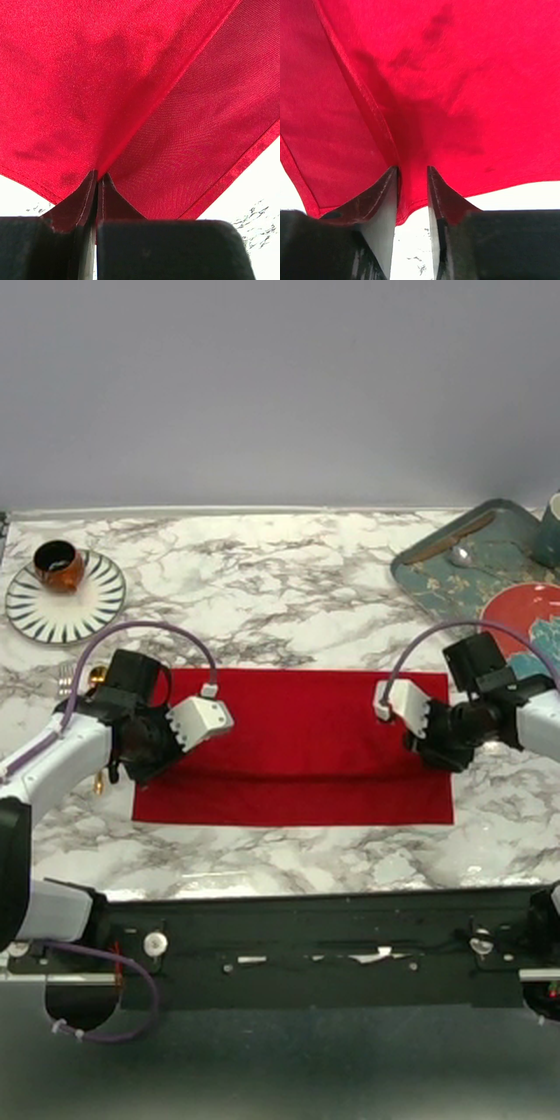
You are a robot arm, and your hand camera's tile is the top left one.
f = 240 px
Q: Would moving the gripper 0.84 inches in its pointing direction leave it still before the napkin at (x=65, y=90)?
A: Yep.
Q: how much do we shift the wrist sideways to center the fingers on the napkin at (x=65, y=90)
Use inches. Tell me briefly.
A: About 0.8 inches left.
